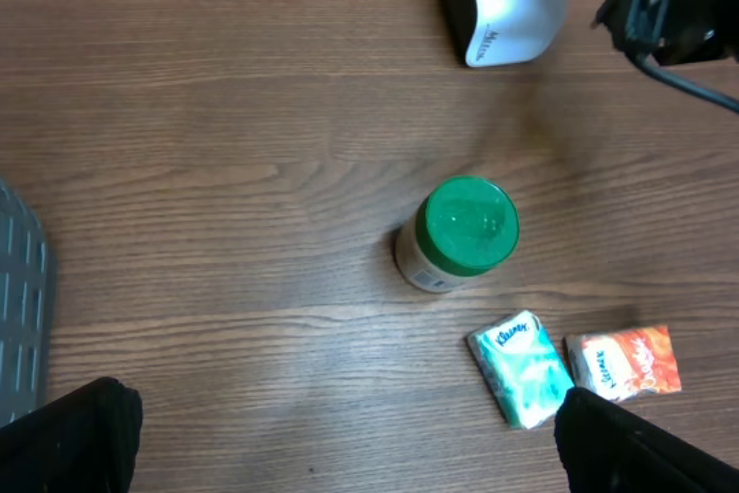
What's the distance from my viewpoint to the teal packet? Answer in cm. 32.6 centimeters
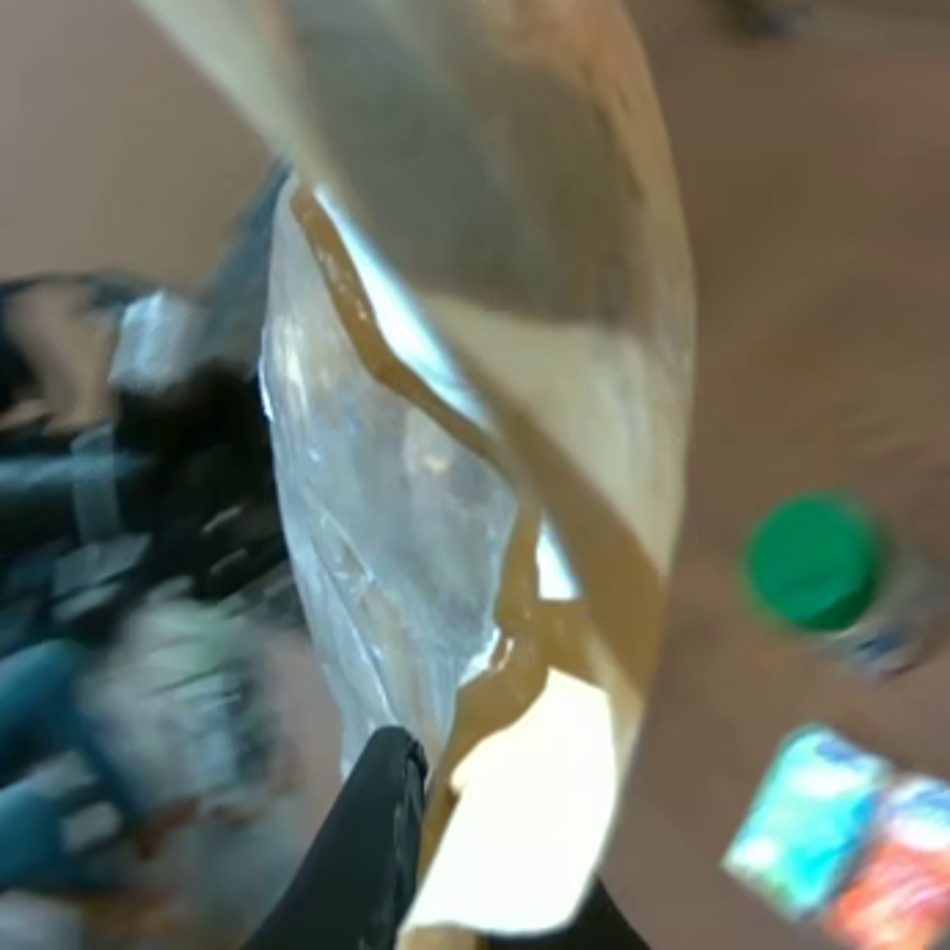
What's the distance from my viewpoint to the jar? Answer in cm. 39.7 centimeters
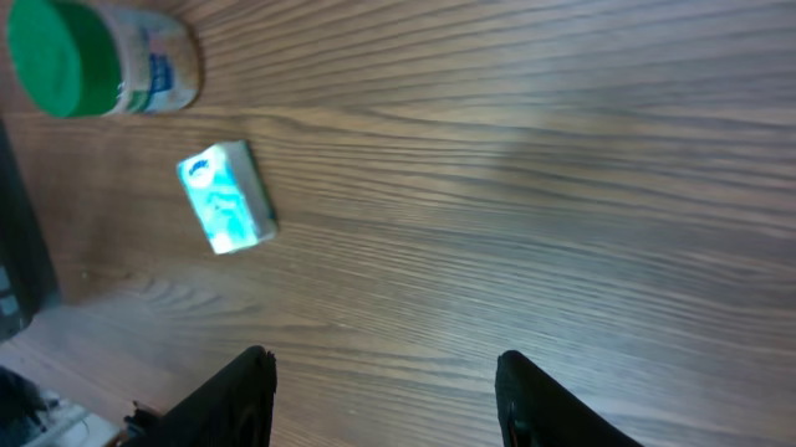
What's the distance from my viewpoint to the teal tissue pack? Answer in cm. 27.7 centimeters
